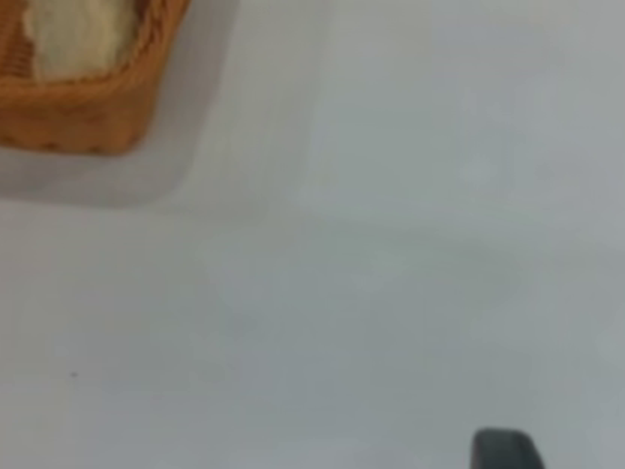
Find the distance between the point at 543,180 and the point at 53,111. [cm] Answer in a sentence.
The direct distance between the point at 543,180 and the point at 53,111 works out to 27.2 centimeters.

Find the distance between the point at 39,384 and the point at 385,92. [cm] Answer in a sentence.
The direct distance between the point at 39,384 and the point at 385,92 works out to 26.2 centimeters.

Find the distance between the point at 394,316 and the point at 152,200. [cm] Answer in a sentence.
The direct distance between the point at 394,316 and the point at 152,200 works out to 15.0 centimeters.

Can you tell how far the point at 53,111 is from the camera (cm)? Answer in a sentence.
The point at 53,111 appears at a camera distance of 47.4 centimeters.

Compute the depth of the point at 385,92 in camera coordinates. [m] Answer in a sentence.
The camera is separated from the point at 385,92 by 0.557 meters.

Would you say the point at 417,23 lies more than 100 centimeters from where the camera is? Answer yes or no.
No.

